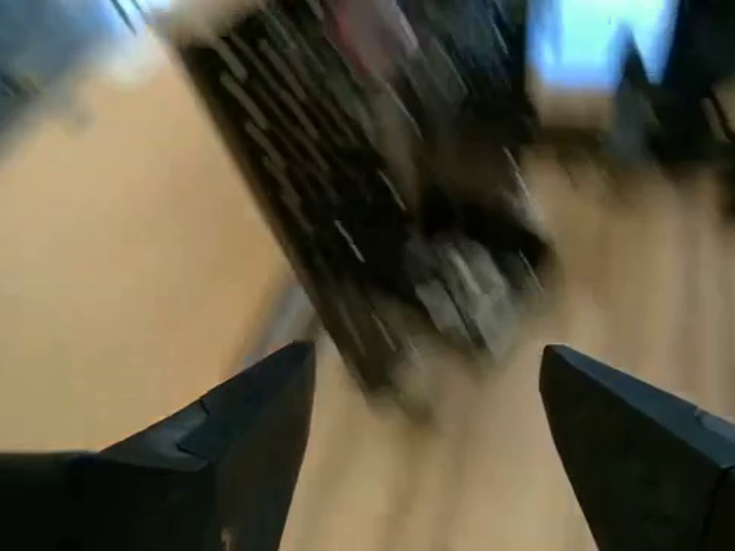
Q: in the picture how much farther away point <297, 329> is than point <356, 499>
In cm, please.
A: around 12.6 centimeters
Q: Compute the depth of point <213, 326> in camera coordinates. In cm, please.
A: around 64.0 centimeters
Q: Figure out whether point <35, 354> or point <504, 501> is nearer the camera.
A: point <504, 501>
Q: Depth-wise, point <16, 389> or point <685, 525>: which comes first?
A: point <685, 525>
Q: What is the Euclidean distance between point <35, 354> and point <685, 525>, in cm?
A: around 78.6 centimeters
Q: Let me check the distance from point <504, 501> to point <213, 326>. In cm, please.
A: around 40.1 centimeters
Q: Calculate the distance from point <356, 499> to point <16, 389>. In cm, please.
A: around 48.1 centimeters
